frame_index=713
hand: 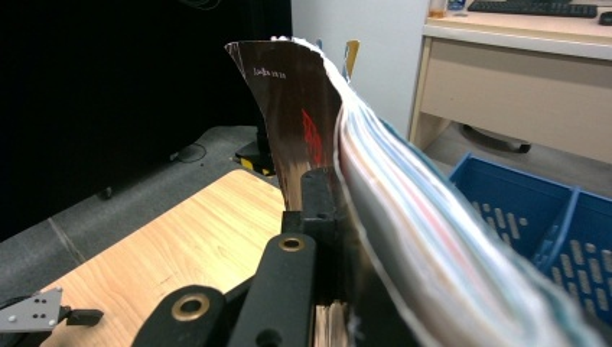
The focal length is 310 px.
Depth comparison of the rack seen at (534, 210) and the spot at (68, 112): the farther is the spot at (68, 112).
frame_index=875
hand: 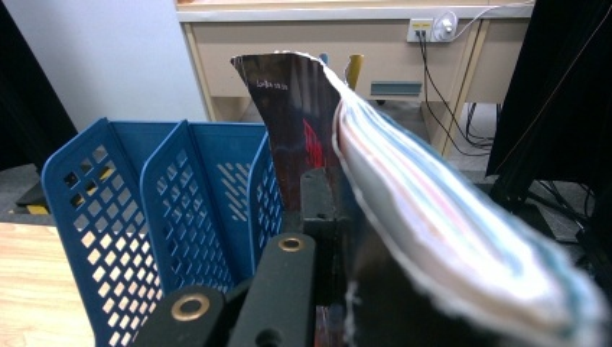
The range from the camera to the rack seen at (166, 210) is 1 foot.
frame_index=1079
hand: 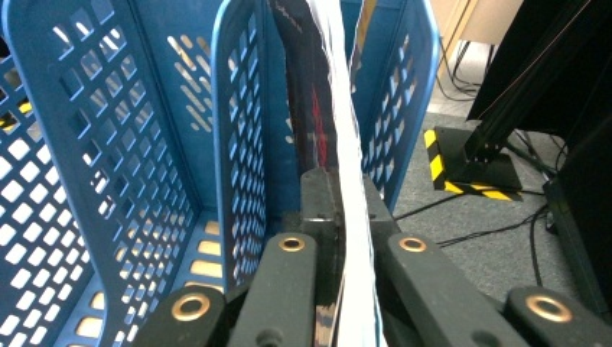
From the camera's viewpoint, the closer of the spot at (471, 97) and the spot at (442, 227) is the spot at (442, 227).
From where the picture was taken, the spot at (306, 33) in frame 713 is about 5 feet away.
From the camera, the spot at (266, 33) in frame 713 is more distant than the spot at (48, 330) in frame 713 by 4 feet.
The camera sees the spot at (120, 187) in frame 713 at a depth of 6 feet.
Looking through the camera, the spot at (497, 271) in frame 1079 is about 3 feet away.
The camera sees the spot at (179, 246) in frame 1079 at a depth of 1 foot.
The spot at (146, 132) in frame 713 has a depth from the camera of 5 feet.
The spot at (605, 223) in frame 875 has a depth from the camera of 3 feet.
